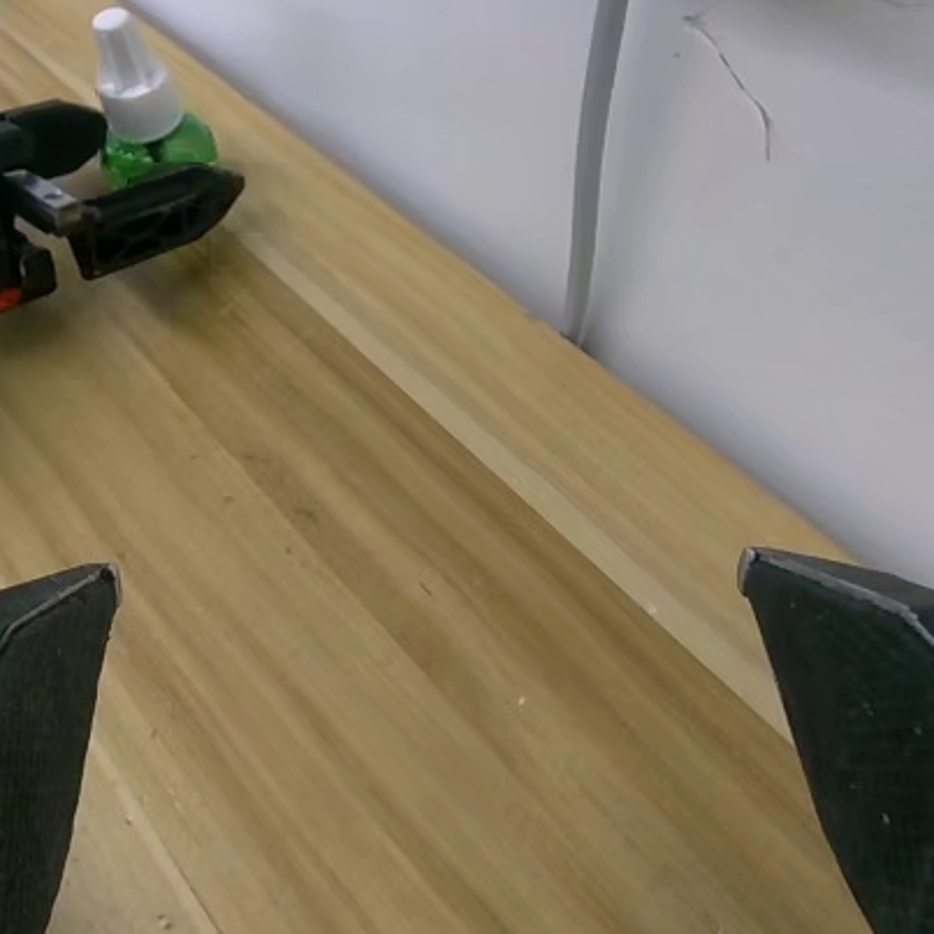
I'm about to grab the white ribbed cap. How wide is it, in mm? -> 26
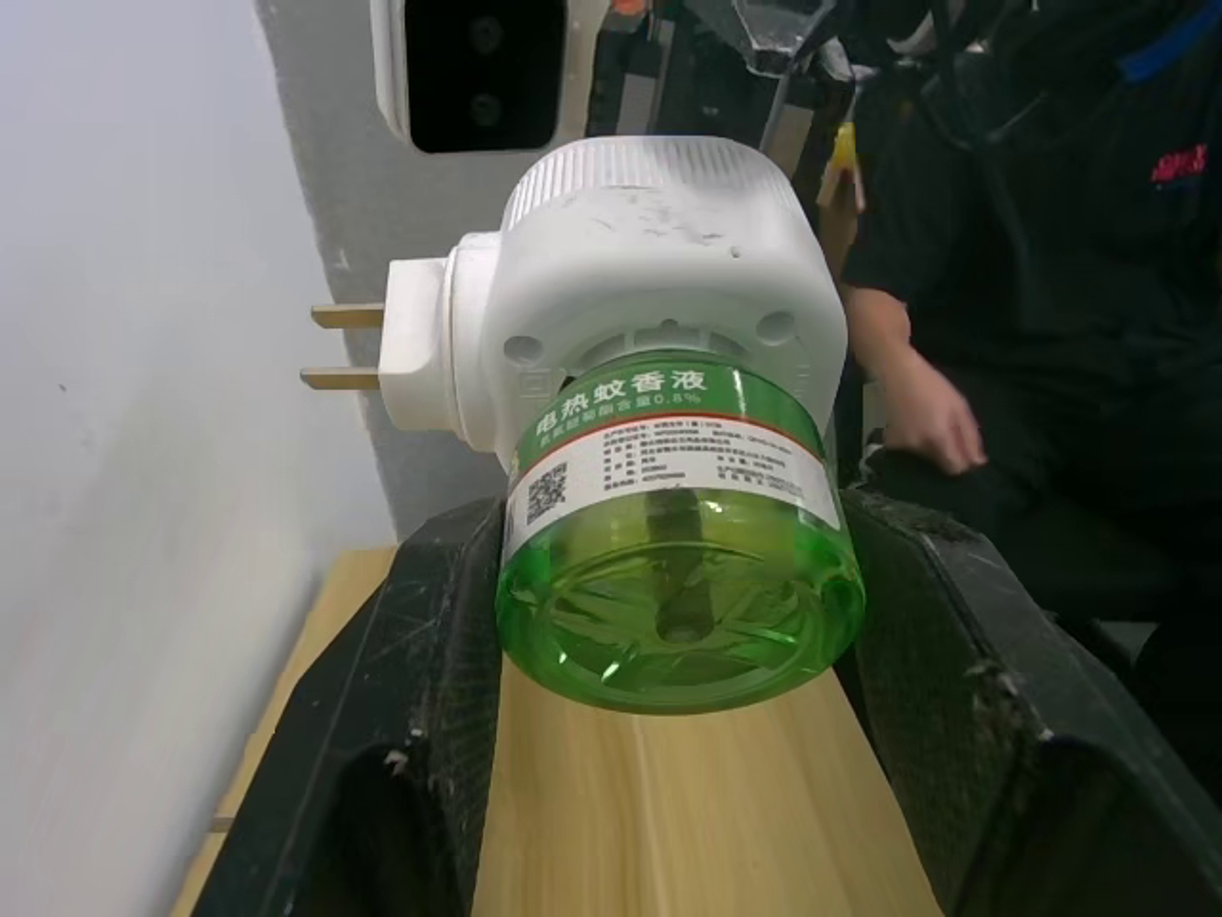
I'm about to grab the green liquid bottle. How wide is it, in mm? -> 35
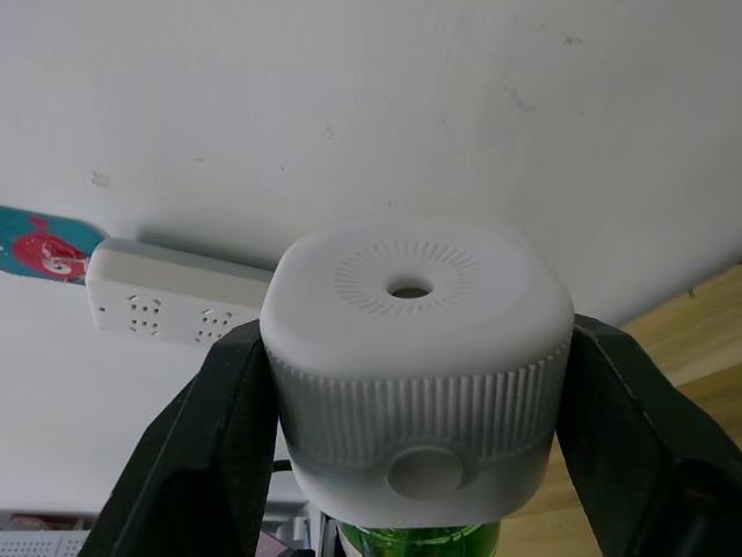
I'm about to grab the mosquito repellent heater. How wide is it, in mm? -> 49
